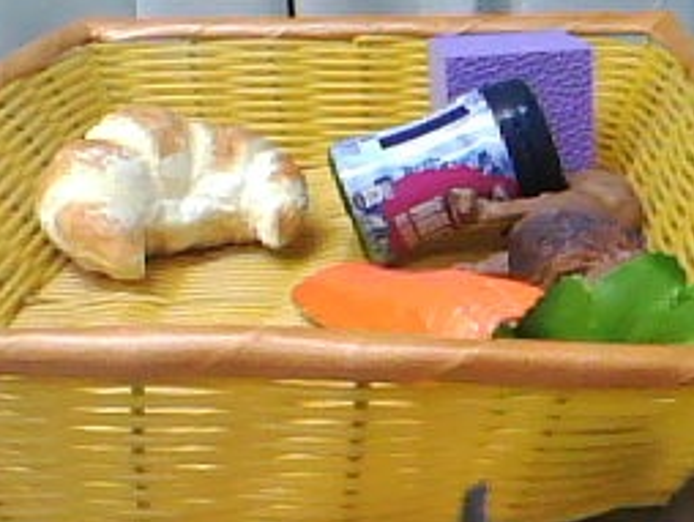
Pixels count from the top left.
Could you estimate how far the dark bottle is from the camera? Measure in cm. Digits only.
47.5
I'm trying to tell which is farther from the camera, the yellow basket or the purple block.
purple block
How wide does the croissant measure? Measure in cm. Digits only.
5.4
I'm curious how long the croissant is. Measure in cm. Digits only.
9.6
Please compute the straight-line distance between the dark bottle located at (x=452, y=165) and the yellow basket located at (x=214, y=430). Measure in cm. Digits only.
21.9
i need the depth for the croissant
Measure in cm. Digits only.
49.8
